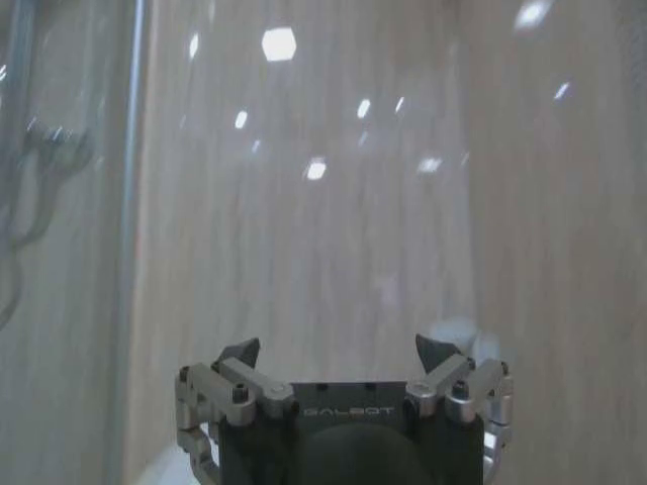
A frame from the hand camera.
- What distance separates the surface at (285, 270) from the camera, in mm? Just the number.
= 699
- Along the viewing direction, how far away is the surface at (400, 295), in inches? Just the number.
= 27
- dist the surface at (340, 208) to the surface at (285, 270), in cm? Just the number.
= 15
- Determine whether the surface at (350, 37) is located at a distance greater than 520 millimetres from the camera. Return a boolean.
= True
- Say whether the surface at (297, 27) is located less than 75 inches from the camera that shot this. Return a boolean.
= True
